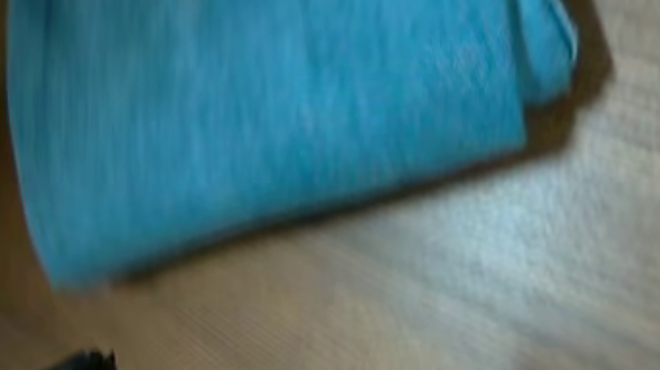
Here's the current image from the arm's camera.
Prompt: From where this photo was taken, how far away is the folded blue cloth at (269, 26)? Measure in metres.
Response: Around 0.23 metres

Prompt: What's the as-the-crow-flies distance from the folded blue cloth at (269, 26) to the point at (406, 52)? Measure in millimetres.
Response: Around 58 millimetres

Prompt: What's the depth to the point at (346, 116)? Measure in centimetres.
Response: Around 21 centimetres

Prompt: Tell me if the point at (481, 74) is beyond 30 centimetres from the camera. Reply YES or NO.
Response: NO

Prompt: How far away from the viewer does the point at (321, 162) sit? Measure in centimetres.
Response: Around 22 centimetres

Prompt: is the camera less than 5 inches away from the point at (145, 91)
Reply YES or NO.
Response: NO

